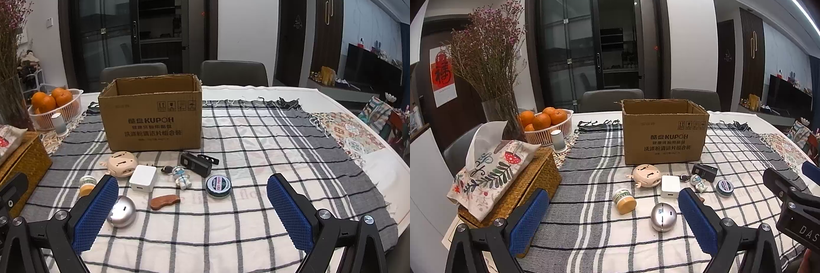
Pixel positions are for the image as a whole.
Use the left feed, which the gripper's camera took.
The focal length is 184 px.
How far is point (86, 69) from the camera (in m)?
1.688
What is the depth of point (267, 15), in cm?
139.3
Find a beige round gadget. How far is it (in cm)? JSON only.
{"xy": [120, 162], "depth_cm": 35.8}
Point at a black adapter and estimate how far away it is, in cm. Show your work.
Pixel: (196, 163)
Endpoints: (194, 172), (201, 153)
Size in pixels = √((201 - 194)² + (172 - 153)²) = 20 px
Physical size ≈ 4.4 cm
Distance = focal length × physical size / size in pixels = 184 × 4.4 / 20 = 40.5 cm
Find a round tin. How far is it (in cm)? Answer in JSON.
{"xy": [218, 186], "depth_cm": 32.6}
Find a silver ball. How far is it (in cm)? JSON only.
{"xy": [122, 211], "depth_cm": 26.3}
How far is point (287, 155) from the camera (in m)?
0.419
